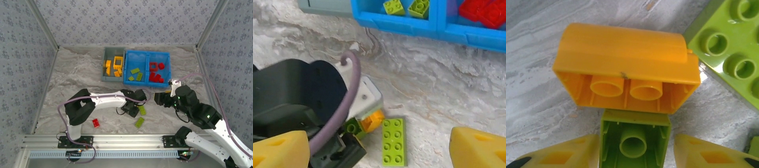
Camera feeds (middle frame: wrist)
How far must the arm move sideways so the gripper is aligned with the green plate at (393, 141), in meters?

0.024m right

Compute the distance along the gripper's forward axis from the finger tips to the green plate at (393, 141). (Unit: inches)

6.6in

